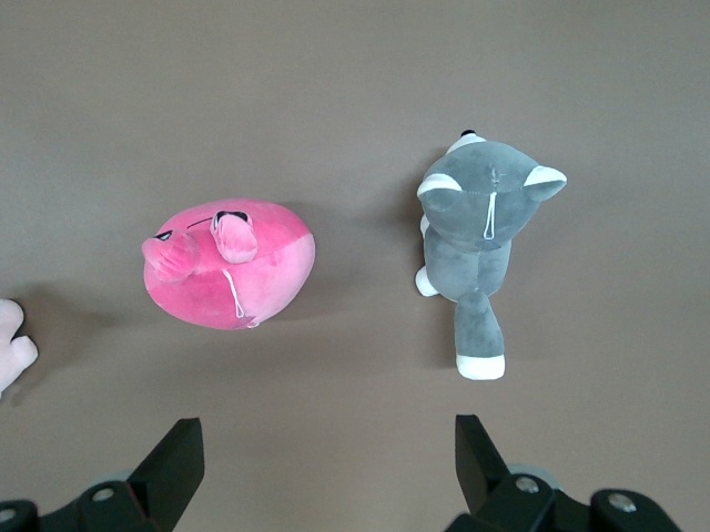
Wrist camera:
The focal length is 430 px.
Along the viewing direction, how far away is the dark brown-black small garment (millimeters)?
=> Can't see any dark brown-black small garment
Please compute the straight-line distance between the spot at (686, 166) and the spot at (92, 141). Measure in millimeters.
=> Approximately 767 millimetres
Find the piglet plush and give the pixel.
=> (12, 355)
